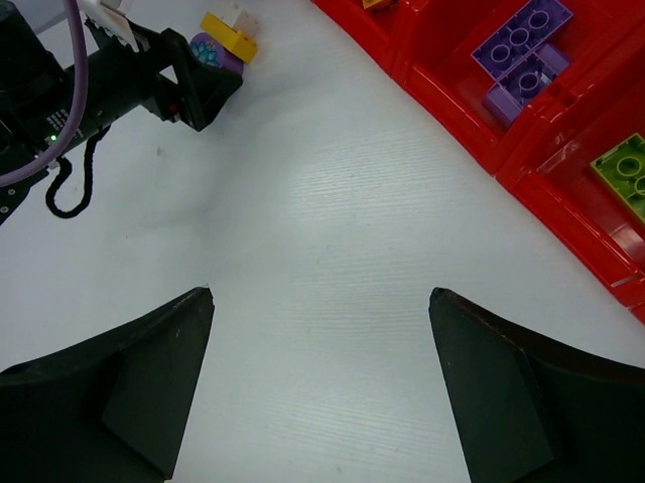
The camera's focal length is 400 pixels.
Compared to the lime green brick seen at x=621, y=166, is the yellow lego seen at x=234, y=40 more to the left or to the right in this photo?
left

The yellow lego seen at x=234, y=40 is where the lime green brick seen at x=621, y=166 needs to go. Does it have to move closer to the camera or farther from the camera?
farther

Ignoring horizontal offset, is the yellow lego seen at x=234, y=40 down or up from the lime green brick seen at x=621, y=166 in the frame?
up

